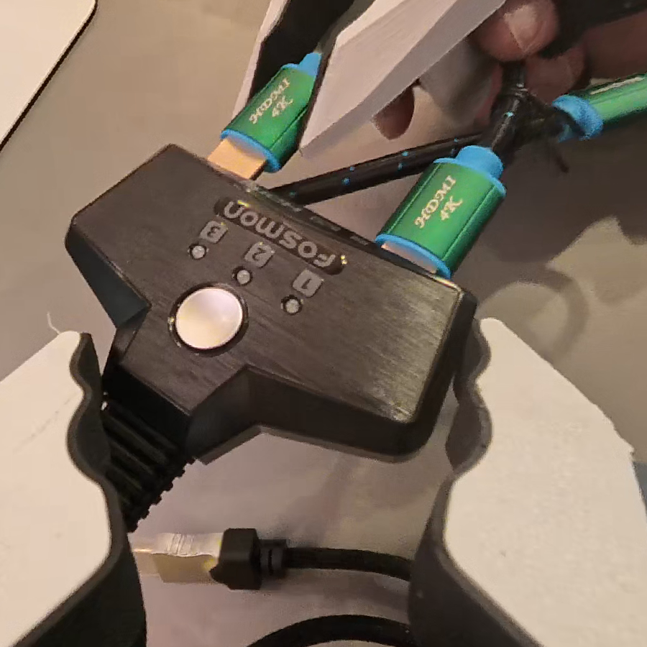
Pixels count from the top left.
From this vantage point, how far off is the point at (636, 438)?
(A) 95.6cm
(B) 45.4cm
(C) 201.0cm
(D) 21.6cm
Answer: (D)
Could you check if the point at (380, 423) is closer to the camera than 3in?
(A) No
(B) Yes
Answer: (A)
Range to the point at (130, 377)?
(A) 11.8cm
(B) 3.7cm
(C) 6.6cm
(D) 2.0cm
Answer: (A)
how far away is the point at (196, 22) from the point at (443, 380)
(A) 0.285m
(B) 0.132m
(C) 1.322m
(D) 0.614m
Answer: (A)
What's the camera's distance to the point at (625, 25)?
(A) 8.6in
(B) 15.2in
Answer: (A)
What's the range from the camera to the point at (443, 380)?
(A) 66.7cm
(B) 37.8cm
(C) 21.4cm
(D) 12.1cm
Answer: (D)
